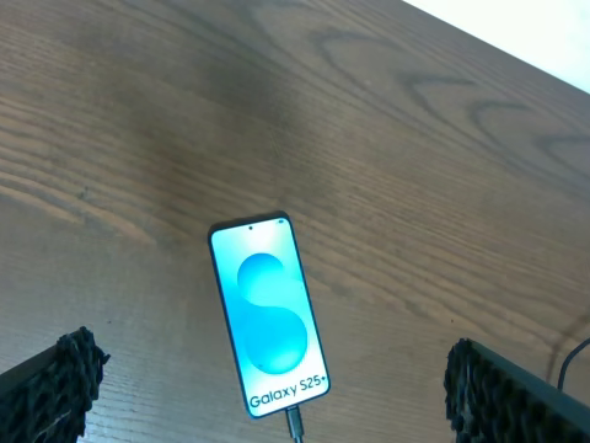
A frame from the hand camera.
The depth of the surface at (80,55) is 32.8 cm.
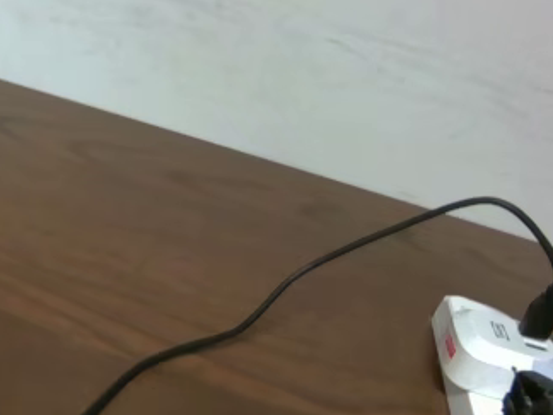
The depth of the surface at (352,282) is 46.4 cm.
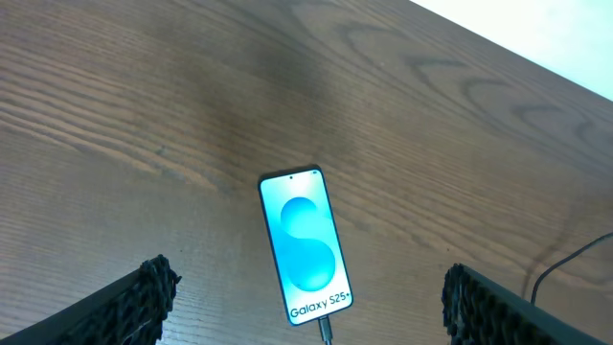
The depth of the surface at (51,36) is 30.7 cm.
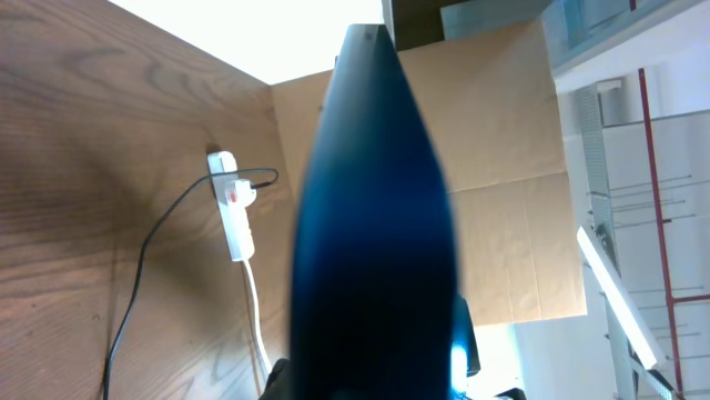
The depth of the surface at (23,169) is 33.3 cm.
